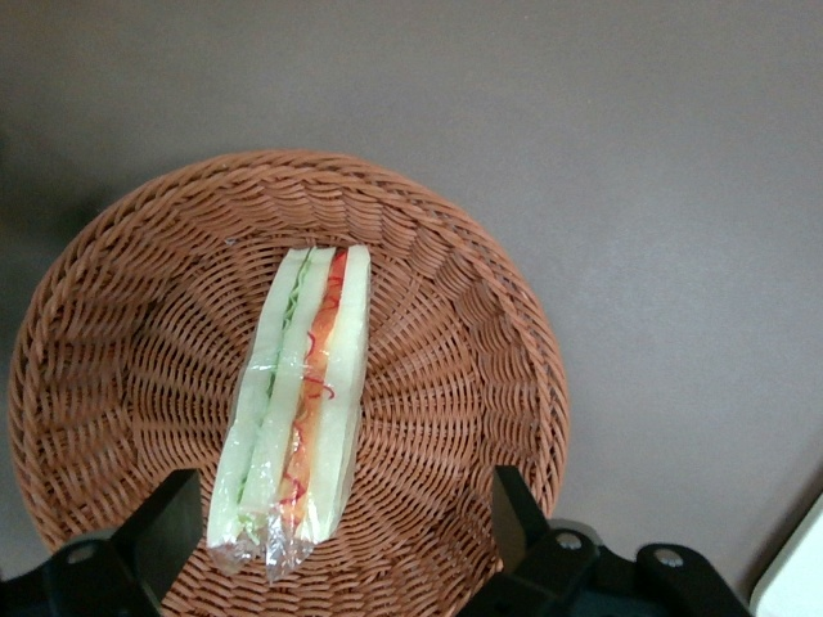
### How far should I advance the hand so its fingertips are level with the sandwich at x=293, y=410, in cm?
5.0

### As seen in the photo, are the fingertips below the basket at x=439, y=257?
yep

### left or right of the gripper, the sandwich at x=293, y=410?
left

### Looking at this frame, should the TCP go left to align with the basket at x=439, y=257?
nope

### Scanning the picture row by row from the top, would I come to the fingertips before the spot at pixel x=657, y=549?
yep

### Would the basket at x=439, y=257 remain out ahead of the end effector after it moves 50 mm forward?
yep

